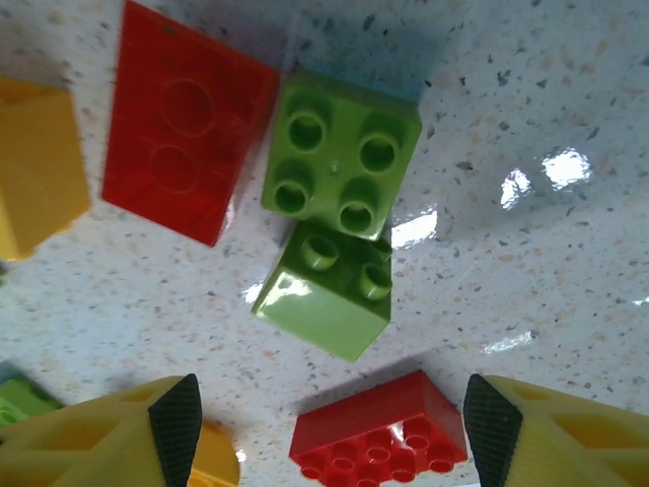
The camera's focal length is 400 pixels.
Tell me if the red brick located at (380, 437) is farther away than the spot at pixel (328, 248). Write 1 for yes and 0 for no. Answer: 1
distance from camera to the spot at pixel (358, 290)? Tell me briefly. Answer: Looks like 10.0 cm.
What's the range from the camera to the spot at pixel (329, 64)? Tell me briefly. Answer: Somewhere near 9.8 cm.
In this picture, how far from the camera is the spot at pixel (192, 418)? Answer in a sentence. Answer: It's about 8.8 cm away.
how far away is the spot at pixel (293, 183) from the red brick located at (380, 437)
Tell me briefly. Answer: Estimated: 10.5 cm.
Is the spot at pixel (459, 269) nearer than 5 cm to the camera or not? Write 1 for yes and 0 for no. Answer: 0
